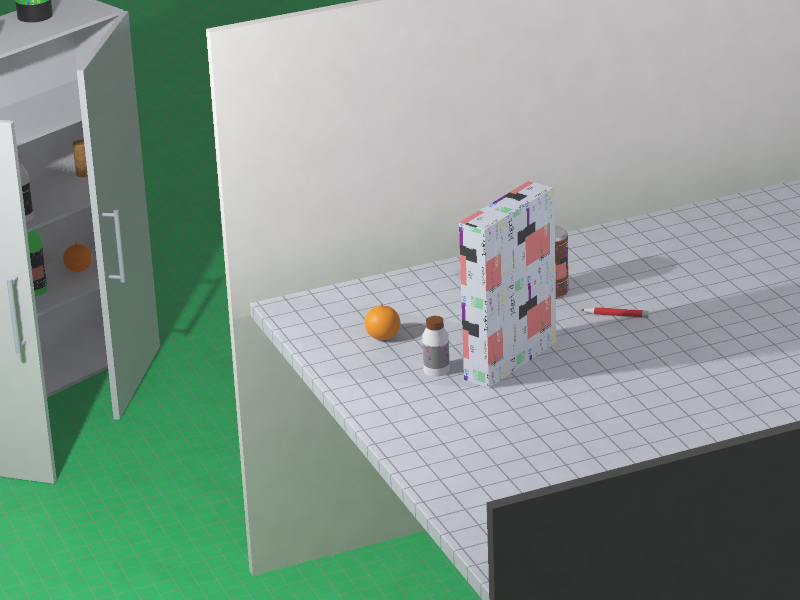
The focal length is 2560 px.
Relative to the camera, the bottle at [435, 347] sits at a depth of 4.37 meters.
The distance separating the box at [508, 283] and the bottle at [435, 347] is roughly 0.17 meters.
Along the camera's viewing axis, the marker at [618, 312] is 4.56 meters out.
